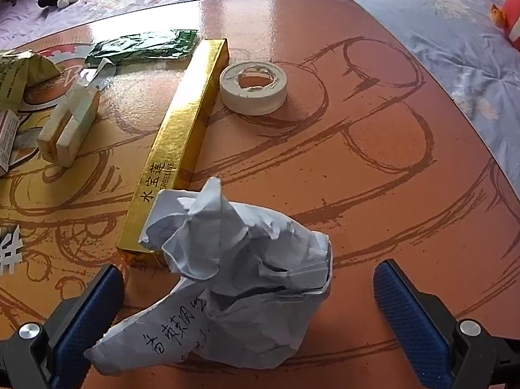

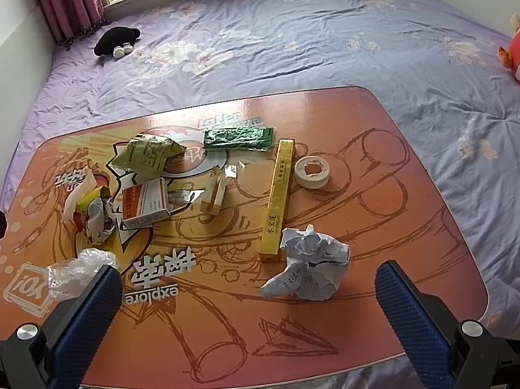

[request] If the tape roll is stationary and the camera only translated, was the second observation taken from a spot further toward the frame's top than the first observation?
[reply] Yes.
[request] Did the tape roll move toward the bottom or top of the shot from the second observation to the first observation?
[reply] Top.
